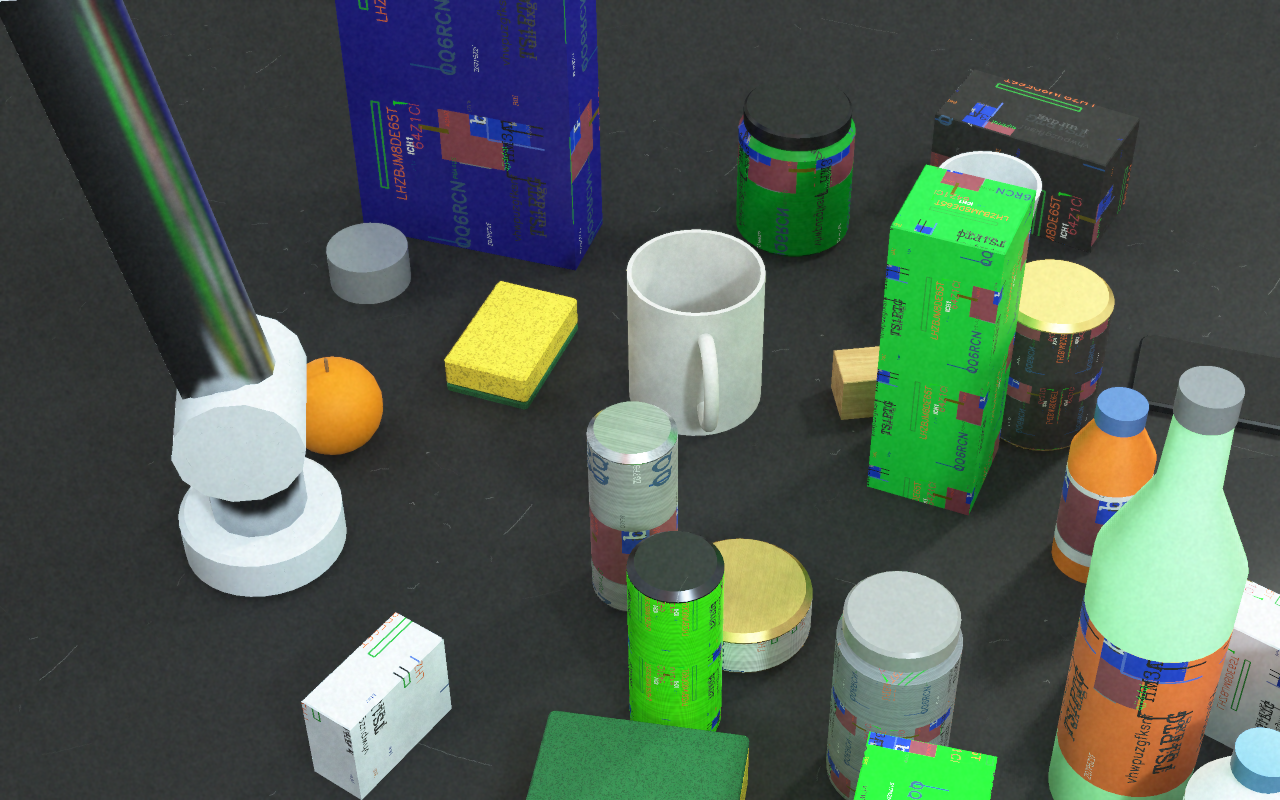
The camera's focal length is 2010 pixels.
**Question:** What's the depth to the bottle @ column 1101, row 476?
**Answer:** around 1.19 m

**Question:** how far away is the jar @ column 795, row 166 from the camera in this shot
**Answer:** around 1.43 m

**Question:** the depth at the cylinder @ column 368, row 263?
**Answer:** around 1.45 m

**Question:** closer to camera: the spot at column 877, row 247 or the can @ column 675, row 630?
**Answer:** the can @ column 675, row 630

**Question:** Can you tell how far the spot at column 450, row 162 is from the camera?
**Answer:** around 1.46 m

